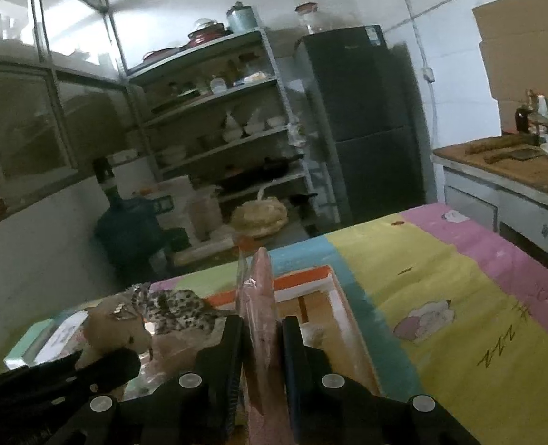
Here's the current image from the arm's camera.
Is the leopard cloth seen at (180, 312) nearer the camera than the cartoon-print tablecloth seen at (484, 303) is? no
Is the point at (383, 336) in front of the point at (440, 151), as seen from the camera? yes
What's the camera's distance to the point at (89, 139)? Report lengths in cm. 131.5
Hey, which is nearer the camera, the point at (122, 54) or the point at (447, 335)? point at (447, 335)
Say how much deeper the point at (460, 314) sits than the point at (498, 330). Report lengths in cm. 3.6
